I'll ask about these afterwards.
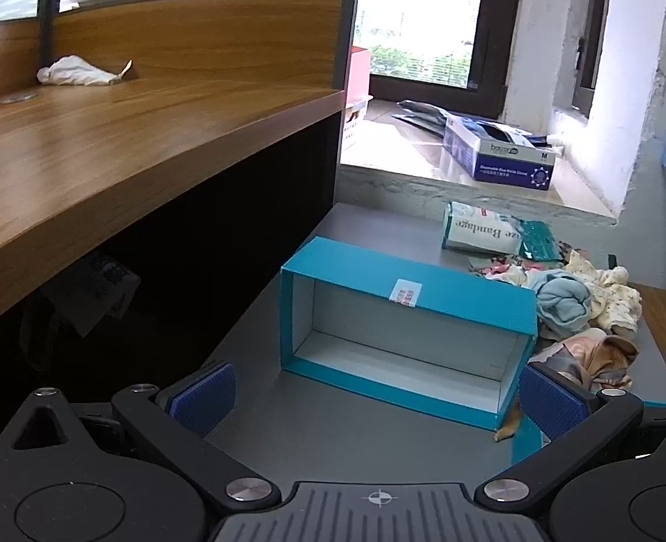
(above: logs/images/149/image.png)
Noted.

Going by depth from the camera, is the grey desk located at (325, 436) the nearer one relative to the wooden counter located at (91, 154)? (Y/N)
N

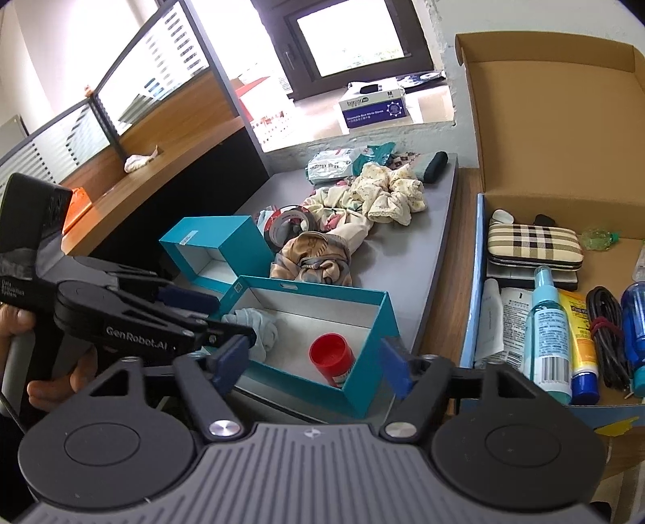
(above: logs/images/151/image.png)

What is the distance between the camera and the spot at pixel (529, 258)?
around 22.9 cm

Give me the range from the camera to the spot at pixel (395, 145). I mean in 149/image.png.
around 74.9 cm

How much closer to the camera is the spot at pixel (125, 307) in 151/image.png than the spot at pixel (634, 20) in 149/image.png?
34.5 cm

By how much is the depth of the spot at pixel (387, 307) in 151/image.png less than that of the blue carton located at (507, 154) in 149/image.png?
37.0 cm

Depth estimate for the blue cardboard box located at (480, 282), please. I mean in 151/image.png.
around 22.1 cm

